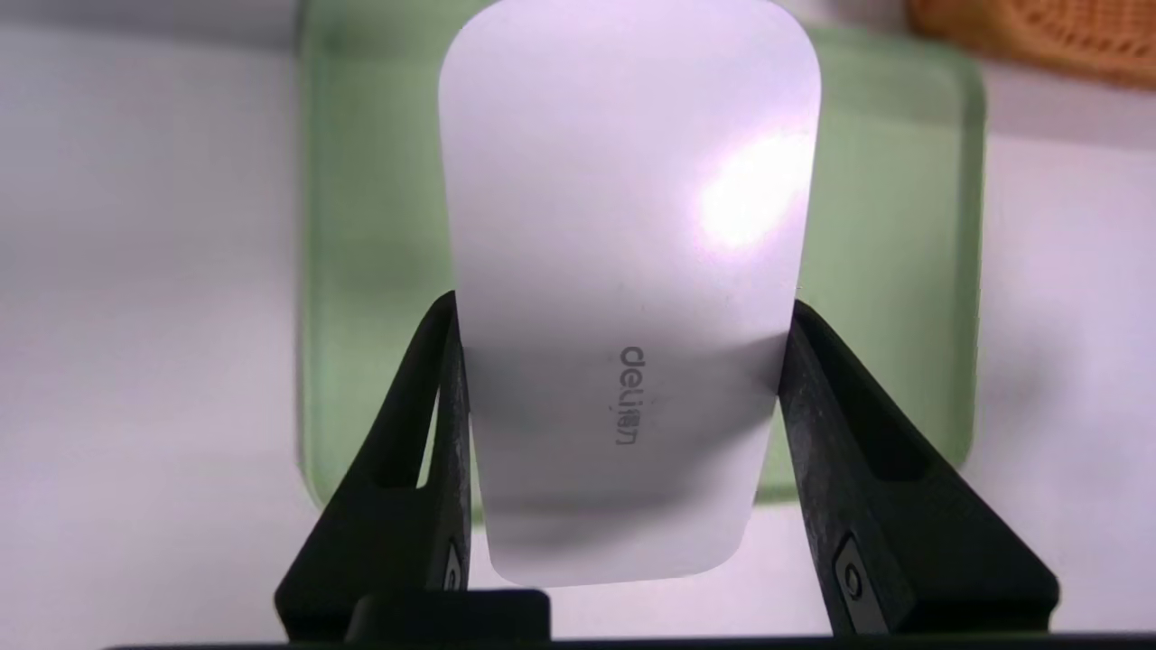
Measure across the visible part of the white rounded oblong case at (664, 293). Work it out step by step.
True size ≈ 6.9 cm
Endpoints: (456, 293), (796, 293)
Apparent size = 796 − 456 = 340 px
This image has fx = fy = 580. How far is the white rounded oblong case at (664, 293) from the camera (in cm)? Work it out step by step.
Distance from the camera = focal length × true size ÷ apparent size = 580 × 6.9 ÷ 340 = 11.8 cm
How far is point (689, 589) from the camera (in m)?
0.33
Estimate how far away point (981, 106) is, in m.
0.36
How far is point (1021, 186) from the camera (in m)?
0.38
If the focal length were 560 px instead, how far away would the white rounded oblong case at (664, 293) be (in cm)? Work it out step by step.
Distance from the camera = focal length × true size ÷ apparent size = 560 × 6.9 ÷ 340 = 11.4 cm
